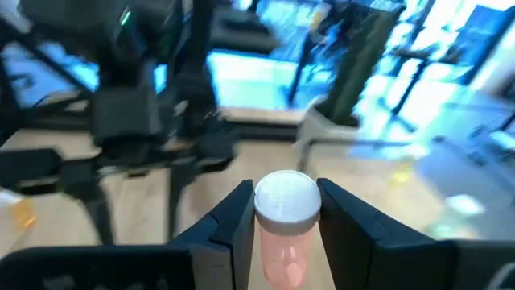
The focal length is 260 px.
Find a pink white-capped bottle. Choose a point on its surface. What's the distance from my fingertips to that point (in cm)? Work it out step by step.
Where the fingertips would meet: pixel (288, 189), depth ~ 10.9 cm
Pink white-capped bottle: pixel (286, 200), depth ~ 9.5 cm
Ahead = object depth - fingertip depth = 9.5 - 10.9 = -1.4 cm
Right of the fingertips ~ -0.2 cm
Down from the fingertips ~ 0.1 cm
Distance = sqrt(ahead**2 + right**2 + down**2) = sqrt((-1.4)**2 + (-0.2)**2 + 0.1**2) = 1.4 cm
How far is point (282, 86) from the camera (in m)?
3.171
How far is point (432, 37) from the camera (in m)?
3.306
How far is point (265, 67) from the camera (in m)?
3.618
